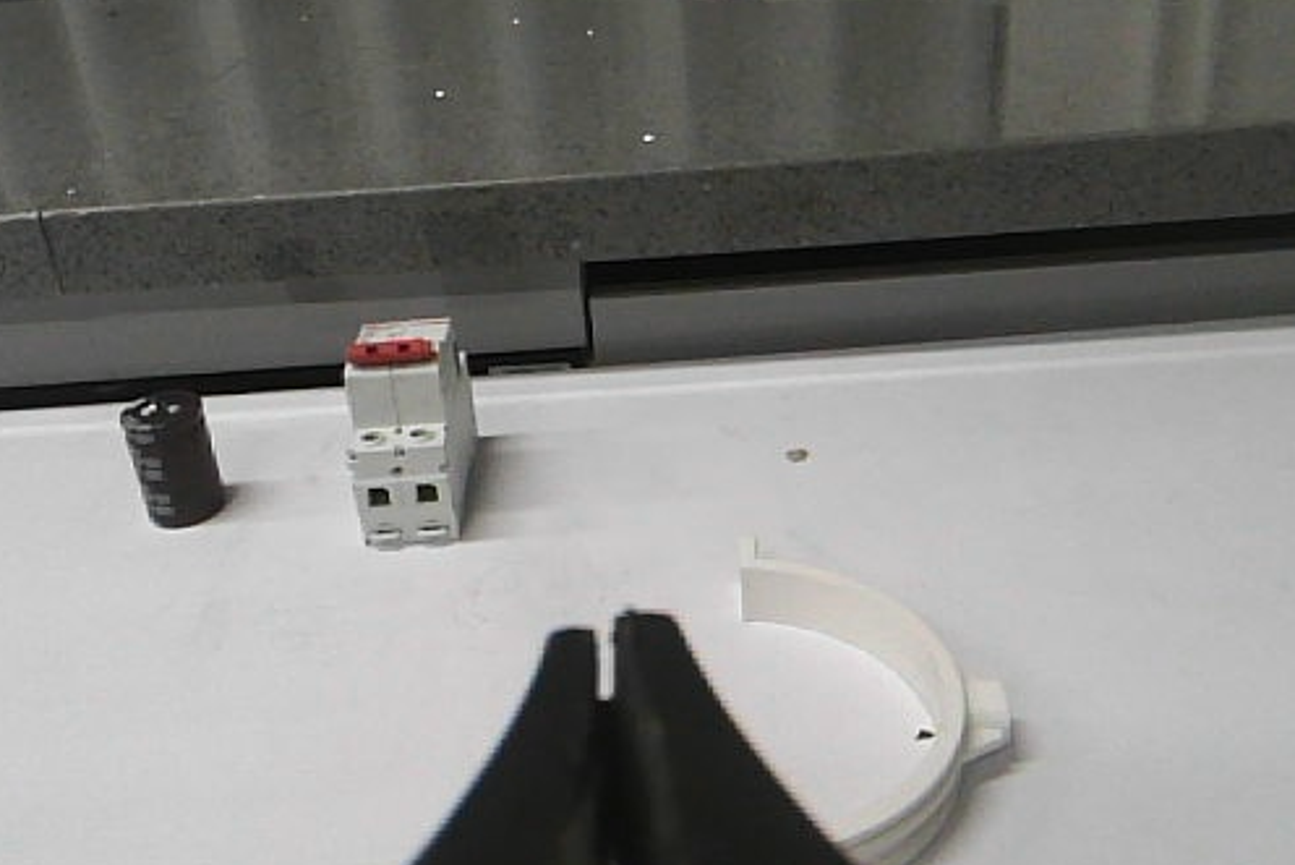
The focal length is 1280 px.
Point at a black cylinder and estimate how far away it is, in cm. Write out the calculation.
Location: (173, 463)
Endpoints: (155, 392), (191, 526)
Size in the image = √((191 − 155)² + (526 − 392)²) = 139 px
Physical size ≈ 5.4 cm
Depth = focal length × physical size / size in the image = 1280 × 5.4 / 139 = 49.7 cm
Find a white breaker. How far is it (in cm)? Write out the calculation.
Location: (405, 435)
Endpoints: (407, 320), (416, 544)
Size in the image = √((416 − 407)² + (544 − 320)²) = 224 px
Physical size ≈ 8.4 cm
Depth = focal length × physical size / size in the image = 1280 × 8.4 / 224 = 48.0 cm
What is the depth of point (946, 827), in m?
0.337
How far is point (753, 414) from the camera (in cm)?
54.3
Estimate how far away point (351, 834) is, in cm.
35.3
